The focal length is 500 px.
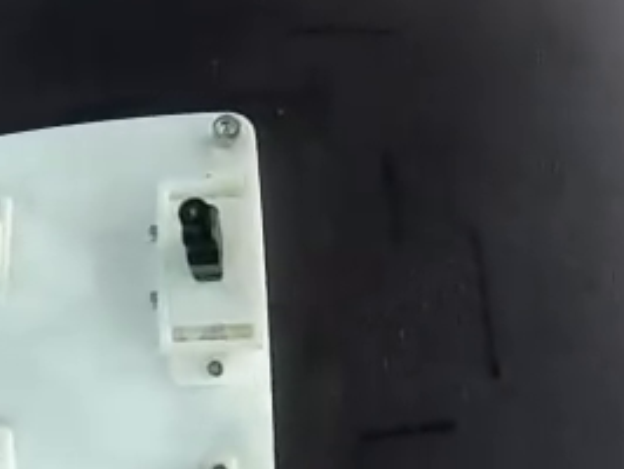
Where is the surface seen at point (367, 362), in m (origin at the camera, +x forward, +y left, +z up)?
(0.163, -0.019, -0.042)

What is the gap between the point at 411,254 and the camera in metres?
0.176

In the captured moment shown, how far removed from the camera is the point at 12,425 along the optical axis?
0.131 m

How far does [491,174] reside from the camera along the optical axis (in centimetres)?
19.2

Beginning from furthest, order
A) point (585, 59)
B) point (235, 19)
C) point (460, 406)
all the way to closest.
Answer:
point (585, 59)
point (235, 19)
point (460, 406)

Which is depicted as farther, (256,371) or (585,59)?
(585,59)

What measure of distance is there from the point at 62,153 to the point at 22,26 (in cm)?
8.0

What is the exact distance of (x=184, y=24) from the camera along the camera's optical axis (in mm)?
191

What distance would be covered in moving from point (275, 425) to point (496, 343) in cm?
8.6

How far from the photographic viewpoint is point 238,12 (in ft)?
0.643

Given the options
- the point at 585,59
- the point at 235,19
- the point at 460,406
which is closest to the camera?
the point at 460,406

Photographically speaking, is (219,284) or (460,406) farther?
(460,406)

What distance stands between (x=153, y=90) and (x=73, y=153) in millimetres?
40

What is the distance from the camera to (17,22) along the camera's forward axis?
0.597 ft

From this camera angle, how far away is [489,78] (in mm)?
207

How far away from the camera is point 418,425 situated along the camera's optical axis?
16.0 centimetres

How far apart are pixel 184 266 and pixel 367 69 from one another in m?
0.115

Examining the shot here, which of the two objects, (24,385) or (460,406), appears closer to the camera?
(24,385)

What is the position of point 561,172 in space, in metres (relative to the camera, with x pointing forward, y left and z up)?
(0.200, -0.111, 0.031)

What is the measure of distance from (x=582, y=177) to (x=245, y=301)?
0.165 meters

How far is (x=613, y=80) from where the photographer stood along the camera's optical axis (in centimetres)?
22.6

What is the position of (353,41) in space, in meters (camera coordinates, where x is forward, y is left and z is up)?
(0.200, -0.019, 0.082)

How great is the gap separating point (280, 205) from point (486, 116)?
0.326ft
